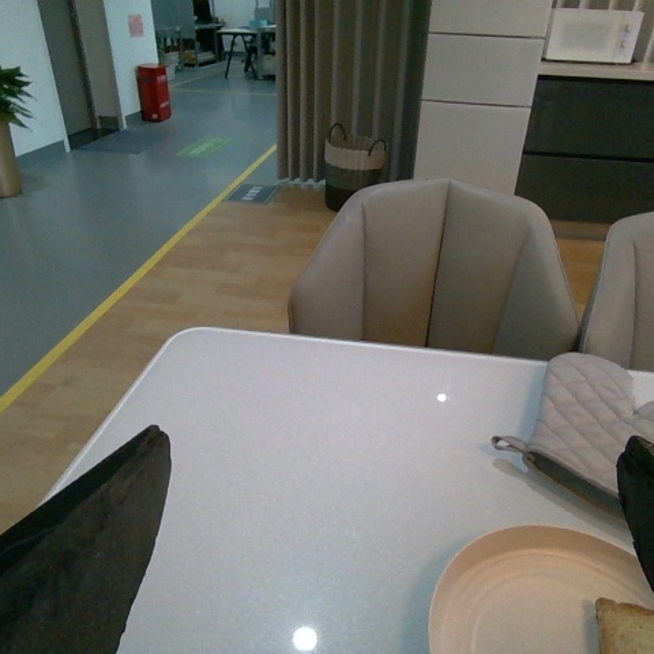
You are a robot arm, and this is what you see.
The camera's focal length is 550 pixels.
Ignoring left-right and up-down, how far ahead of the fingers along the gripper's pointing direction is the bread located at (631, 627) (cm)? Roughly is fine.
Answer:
about 17 centimetres
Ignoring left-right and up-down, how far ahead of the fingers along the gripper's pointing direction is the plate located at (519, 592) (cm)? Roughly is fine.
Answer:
about 20 centimetres
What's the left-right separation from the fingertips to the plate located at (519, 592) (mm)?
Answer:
right by 140 millimetres
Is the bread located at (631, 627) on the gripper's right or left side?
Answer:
right
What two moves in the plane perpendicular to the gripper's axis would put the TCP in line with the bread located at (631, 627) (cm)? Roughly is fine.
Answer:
right by 21 centimetres, then down by 33 centimetres
